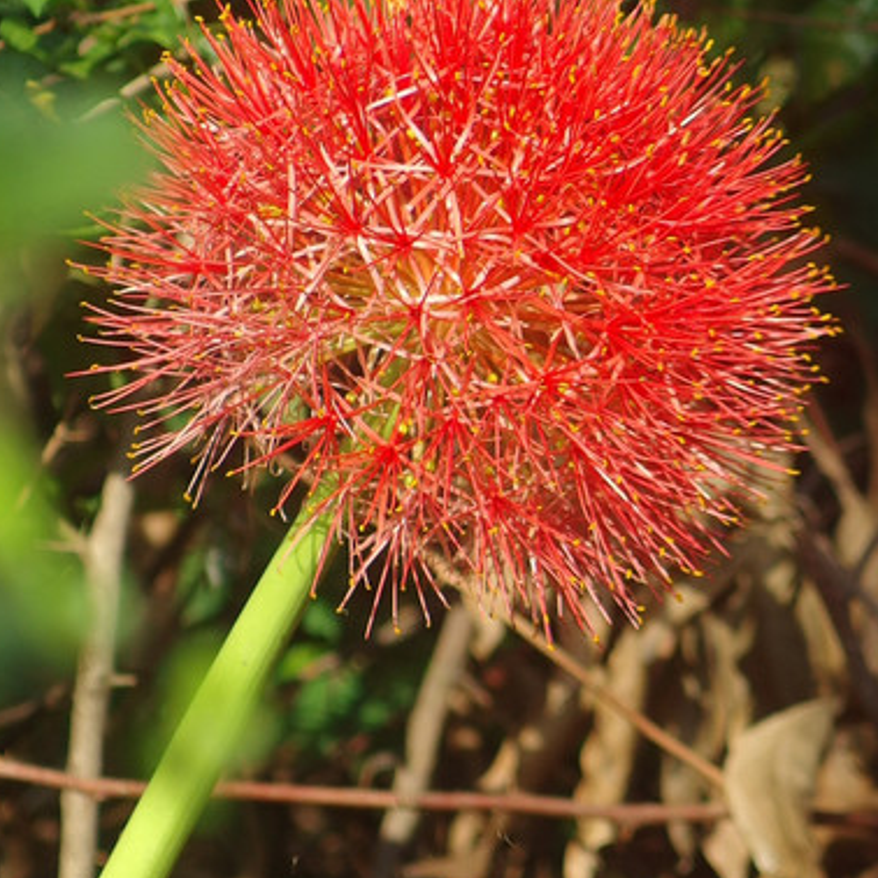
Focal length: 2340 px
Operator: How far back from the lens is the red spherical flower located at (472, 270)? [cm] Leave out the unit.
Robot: 54.3
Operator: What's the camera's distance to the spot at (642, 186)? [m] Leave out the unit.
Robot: 0.554
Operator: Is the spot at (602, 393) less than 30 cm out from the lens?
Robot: No
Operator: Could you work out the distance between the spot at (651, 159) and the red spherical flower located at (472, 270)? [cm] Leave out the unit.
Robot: 5.3
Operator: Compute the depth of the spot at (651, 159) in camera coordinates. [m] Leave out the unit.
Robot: 0.557
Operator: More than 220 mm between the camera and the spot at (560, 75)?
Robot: Yes
